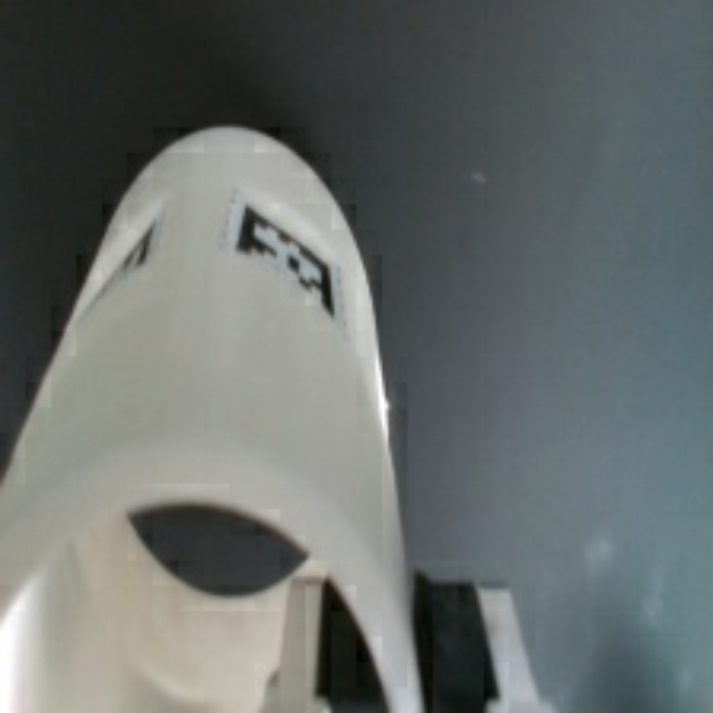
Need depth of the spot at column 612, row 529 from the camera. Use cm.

19.4 cm.

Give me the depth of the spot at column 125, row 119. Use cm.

15.9 cm.

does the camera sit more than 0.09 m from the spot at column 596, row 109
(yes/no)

Yes.

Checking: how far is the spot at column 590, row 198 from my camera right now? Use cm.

17.3 cm.

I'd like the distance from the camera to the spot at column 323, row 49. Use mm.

159 mm.

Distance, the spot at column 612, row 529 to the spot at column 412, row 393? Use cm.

8.5 cm.

